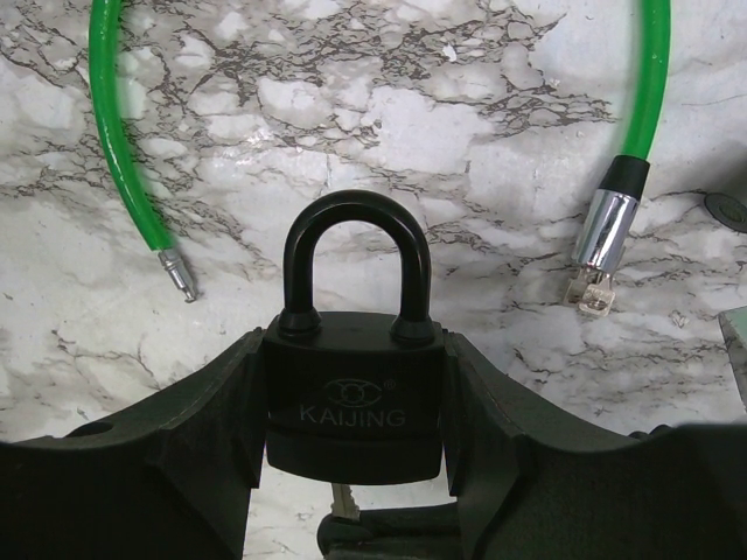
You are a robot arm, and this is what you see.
Checking the black padlock against the key, the one with less depth is the black padlock.
The length of the black padlock is about 86 mm.
Side to side, the width of the black padlock is about 51 mm.
